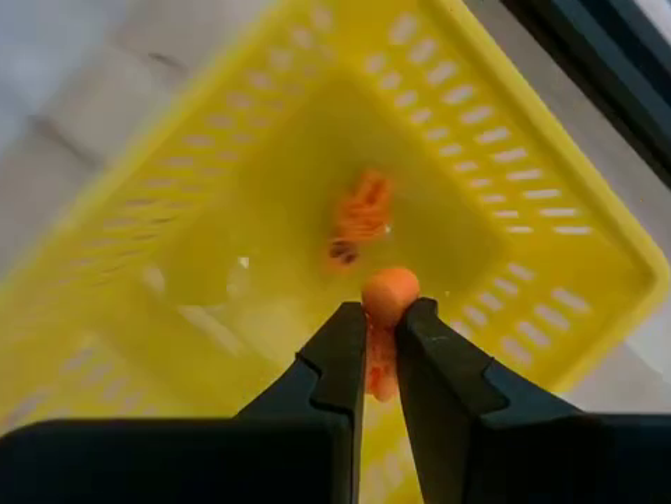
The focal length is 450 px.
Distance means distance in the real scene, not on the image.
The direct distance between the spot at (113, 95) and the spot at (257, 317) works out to 8.6 centimetres.
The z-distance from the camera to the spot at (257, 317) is 15.9 centimetres.
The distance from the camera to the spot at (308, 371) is 7.1 centimetres.
